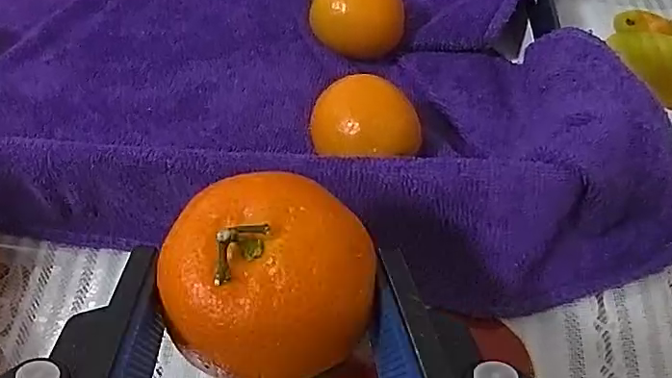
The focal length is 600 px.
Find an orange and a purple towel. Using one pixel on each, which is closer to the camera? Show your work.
Orange: at (267, 267), depth: about 9.6 cm
Purple towel: at (149, 63), depth: about 23.9 cm
Comparison: 9.6 < 23.9
Closer: orange
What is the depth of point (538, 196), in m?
0.130
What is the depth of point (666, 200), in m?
0.141
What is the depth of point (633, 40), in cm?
20.9
